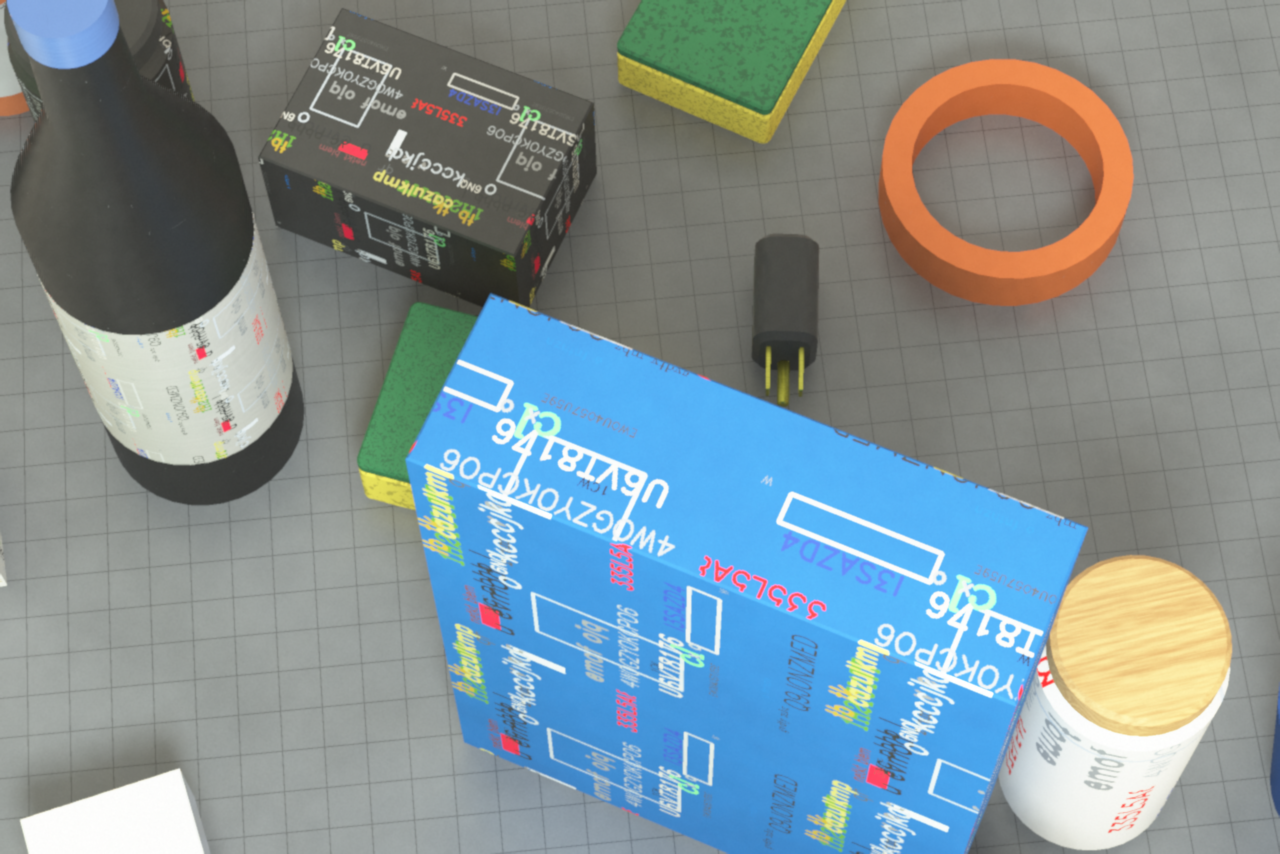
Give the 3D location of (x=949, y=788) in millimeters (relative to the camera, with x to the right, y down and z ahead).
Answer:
(94, 110, 869)

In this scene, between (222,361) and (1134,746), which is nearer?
(1134,746)

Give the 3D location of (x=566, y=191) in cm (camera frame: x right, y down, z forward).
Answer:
(-2.9, -9.2, 111.5)

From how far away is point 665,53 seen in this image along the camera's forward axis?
3.751 feet

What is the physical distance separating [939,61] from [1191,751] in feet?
1.129

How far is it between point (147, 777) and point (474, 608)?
0.205 m

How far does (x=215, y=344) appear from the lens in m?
0.985

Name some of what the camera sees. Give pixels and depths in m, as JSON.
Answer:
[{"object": "bottle", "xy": [152, 263], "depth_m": 0.923}, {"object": "box", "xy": [430, 162], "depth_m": 1.092}]

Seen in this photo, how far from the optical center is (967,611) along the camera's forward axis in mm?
795

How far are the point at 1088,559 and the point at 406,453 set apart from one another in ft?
0.860

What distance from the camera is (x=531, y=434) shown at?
0.818 meters

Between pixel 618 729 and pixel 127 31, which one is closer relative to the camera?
pixel 618 729

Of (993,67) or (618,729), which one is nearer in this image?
(618,729)

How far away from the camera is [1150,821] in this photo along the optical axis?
102.8cm

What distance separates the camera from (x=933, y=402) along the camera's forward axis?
3.650ft

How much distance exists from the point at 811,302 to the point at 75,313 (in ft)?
0.956

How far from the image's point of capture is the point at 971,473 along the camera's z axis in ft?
3.609

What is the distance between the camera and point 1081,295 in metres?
1.131
